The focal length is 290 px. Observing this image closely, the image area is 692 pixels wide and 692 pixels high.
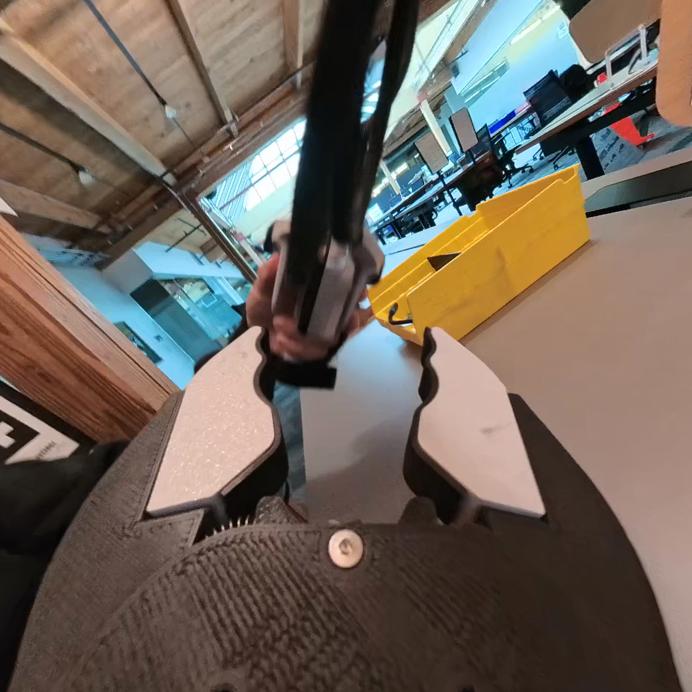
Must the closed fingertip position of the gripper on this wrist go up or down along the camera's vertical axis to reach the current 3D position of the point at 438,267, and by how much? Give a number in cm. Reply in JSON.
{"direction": "up", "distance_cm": 14.2}

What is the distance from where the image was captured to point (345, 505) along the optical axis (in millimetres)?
288

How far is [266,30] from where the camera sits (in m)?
3.493

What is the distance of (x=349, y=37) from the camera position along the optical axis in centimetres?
6.8

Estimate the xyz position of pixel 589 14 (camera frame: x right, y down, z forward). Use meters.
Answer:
(1.091, -1.481, 1.299)

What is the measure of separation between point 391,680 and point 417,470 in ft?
0.130

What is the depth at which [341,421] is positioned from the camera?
1.413ft

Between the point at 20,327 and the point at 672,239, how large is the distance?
108.9 cm

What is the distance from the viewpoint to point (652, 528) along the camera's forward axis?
0.147m

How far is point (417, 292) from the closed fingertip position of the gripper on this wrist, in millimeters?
246

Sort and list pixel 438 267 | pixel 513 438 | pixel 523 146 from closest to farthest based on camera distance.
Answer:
pixel 513 438, pixel 438 267, pixel 523 146

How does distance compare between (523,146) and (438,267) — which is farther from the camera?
(523,146)

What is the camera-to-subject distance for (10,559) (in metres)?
0.258

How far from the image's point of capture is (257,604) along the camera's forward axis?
4.4 cm

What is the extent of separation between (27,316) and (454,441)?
0.895 meters

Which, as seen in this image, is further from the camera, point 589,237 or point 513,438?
point 589,237

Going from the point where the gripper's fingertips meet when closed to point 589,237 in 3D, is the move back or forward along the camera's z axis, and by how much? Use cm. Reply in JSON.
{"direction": "forward", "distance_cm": 26.1}

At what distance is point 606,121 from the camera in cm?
147.7

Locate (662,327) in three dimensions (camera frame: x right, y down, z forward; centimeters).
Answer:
(25.3, -1.5, 23.3)

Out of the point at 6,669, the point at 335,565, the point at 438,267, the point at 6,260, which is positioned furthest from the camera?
the point at 6,260

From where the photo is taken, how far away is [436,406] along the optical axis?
84mm

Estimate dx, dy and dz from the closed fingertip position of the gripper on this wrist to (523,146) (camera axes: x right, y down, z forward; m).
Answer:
(1.147, -1.279, 1.729)

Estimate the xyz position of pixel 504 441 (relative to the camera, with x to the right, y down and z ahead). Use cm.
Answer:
(4.0, 2.4, 7.3)

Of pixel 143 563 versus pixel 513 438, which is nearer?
pixel 143 563

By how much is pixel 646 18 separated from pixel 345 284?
2.070 meters

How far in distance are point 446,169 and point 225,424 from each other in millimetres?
5251

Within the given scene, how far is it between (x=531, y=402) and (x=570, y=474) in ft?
0.711
